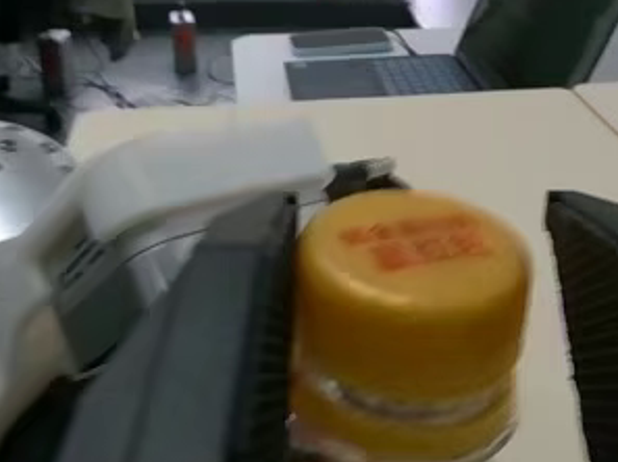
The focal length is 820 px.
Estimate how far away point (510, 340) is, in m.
0.084
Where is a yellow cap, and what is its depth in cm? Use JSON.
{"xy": [413, 279], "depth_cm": 8.2}
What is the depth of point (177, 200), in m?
0.128
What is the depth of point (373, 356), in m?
0.081
